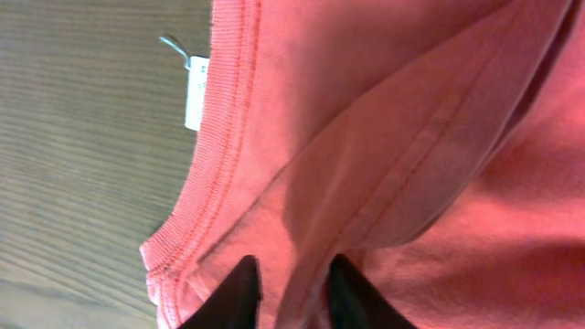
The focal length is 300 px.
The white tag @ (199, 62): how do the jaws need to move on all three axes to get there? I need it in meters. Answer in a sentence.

Move 0.04m to the left, 0.06m up and 0.06m forward.

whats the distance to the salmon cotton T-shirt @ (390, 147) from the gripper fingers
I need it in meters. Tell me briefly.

Around 0.06m to the salmon cotton T-shirt.

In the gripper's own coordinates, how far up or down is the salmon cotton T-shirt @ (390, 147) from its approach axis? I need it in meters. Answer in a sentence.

The up/down offset of the salmon cotton T-shirt @ (390, 147) from the tool axis, in the gripper frame, is 0.03m up.

